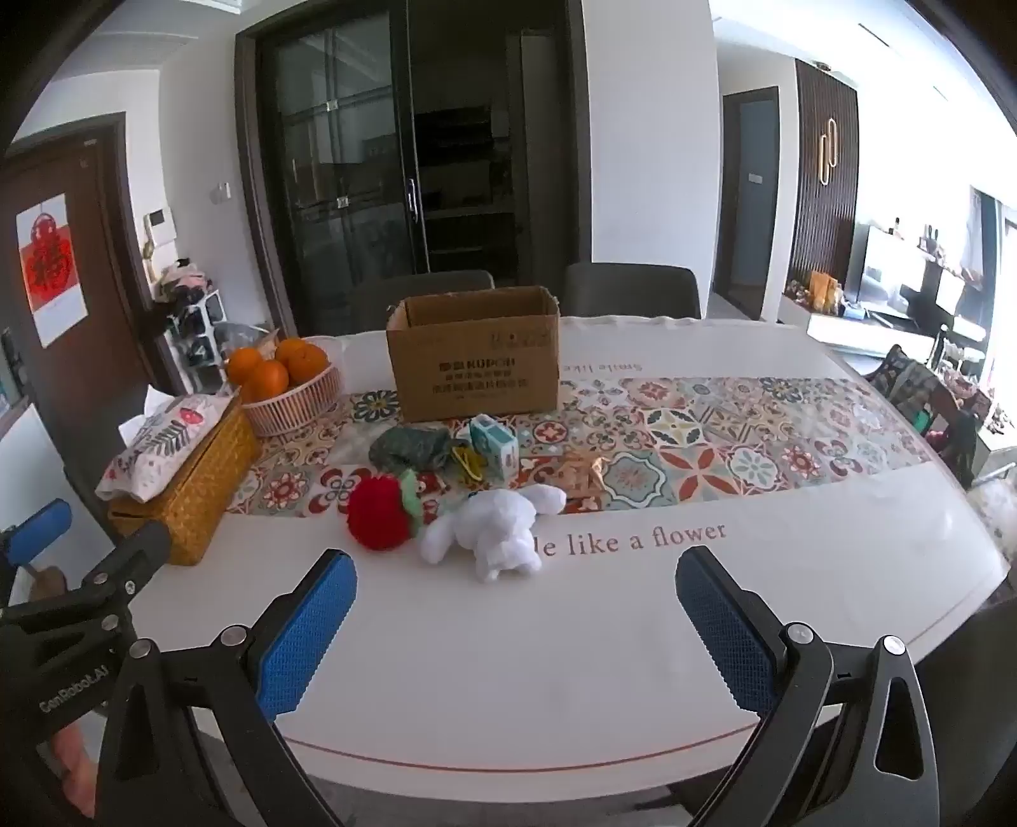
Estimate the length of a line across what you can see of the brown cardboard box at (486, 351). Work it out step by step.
Real span ≈ 22.7 cm
Edges: (391, 360), (557, 346)
Apparent span = √((557 − 391)² + (360 − 346)²) = 167 px
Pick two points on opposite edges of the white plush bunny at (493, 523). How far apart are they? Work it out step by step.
Real span ≈ 8.2 cm
Edges: (489, 490), (499, 573)
Apparent span = √((499 − 489)² + (573 − 490)²) = 84 px
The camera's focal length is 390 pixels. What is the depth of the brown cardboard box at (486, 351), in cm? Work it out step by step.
Depth = focal length × real span ÷ apparent span = 390 × 22.7 ÷ 167 = 53.0 cm
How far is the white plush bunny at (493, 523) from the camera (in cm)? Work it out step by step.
Depth = focal length × real span ÷ apparent span = 390 × 8.2 ÷ 84 = 38.1 cm
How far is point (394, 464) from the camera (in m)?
0.477
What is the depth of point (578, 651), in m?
0.302
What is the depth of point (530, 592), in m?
0.354
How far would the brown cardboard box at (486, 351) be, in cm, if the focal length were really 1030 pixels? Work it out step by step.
Depth = focal length × real span ÷ apparent span = 1030 × 22.7 ÷ 167 = 140.0 cm
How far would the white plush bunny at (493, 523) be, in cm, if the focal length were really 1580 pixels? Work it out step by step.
Depth = focal length × real span ÷ apparent span = 1580 × 8.2 ÷ 84 = 154.2 cm
